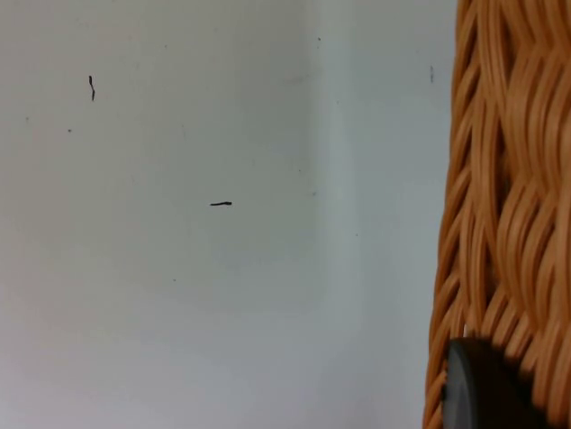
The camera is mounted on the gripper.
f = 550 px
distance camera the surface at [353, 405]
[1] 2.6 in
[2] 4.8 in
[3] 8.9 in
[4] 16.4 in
4
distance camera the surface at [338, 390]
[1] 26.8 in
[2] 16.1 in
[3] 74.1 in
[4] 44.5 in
2
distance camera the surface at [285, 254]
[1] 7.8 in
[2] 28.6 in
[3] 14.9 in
3
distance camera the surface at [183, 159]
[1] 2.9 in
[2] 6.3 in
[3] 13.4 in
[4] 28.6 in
3
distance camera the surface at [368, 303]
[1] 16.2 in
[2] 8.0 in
1
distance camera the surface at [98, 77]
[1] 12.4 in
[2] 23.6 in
1
